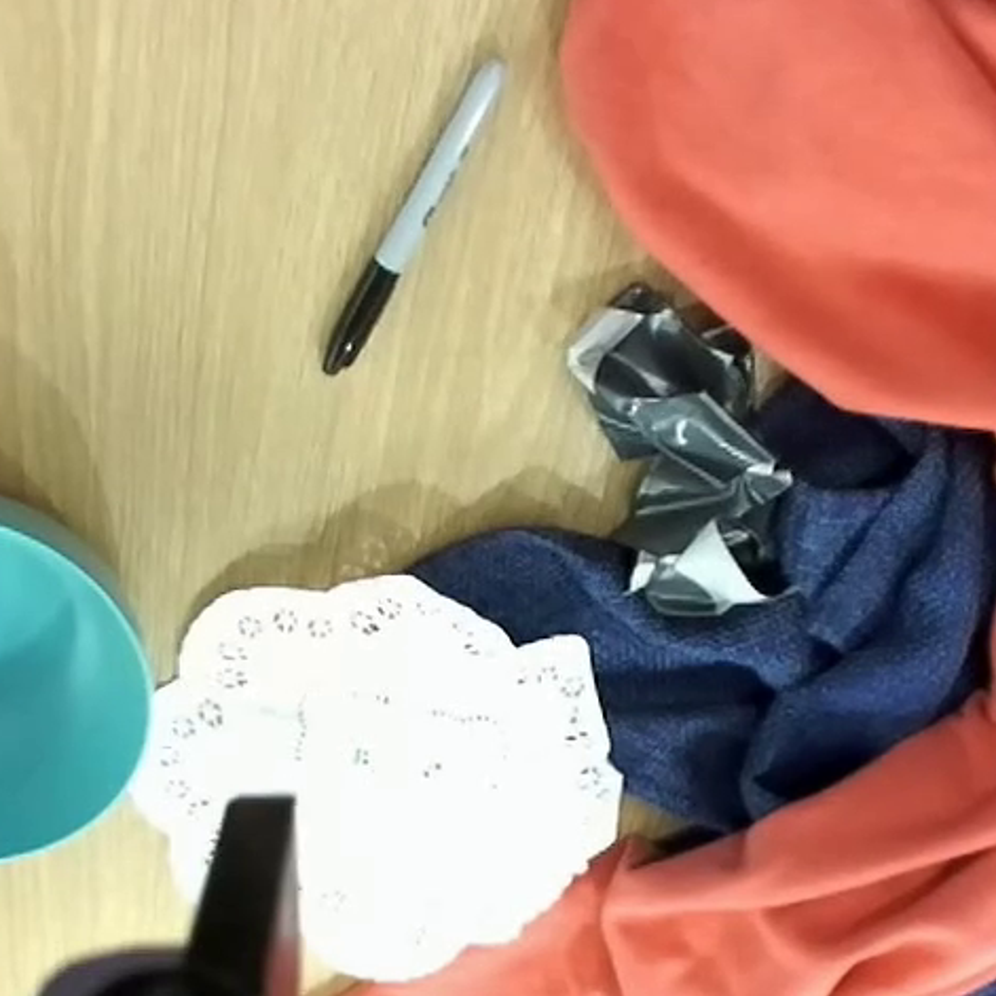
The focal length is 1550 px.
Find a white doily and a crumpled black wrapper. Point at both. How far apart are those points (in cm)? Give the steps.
White doily: pixel (409, 779), depth ≈ 70.2 cm
Crumpled black wrapper: pixel (684, 451), depth ≈ 62.0 cm
Gap across the image ≈ 17.6 cm
Depth gap = 70.2 - 62.0 = 8.2 cm
Total distance = √(gap across the image² + depth gap²) = √(17.6² + 8.2²) = 19.4 cm
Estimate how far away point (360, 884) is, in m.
0.72
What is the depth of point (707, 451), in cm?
61.9
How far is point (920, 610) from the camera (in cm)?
65.6
